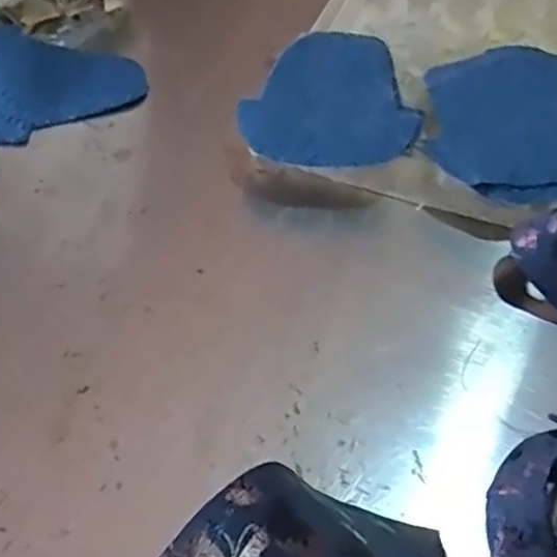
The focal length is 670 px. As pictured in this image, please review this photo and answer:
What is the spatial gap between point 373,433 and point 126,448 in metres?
0.138

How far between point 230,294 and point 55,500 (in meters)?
0.162

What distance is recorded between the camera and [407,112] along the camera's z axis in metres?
0.495

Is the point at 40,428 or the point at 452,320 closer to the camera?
the point at 40,428

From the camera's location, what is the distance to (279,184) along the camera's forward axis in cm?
51.4

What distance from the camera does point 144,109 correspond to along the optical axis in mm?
571

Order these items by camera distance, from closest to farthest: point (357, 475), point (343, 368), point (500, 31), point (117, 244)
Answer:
point (357, 475), point (343, 368), point (117, 244), point (500, 31)

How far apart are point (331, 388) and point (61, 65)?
1.261 feet

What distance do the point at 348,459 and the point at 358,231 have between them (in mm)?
179

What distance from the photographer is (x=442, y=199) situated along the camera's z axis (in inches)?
18.93

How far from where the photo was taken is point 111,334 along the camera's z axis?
0.422 m

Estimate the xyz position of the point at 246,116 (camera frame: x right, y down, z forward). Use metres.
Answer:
(-0.023, -0.119, 0.493)

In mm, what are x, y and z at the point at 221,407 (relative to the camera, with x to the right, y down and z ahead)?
(-33, 75, 385)

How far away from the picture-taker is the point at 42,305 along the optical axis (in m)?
0.436

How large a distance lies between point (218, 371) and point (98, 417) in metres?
0.074

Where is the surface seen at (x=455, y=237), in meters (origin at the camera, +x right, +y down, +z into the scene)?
(0.125, -0.029, 0.473)

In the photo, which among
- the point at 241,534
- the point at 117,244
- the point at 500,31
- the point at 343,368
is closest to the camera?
the point at 241,534

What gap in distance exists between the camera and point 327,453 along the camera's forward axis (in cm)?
36.7

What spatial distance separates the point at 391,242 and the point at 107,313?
201 millimetres

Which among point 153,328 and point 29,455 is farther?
point 153,328

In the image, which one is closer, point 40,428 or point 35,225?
point 40,428

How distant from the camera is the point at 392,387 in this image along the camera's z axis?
0.394m

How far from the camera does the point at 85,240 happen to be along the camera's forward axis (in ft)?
1.548
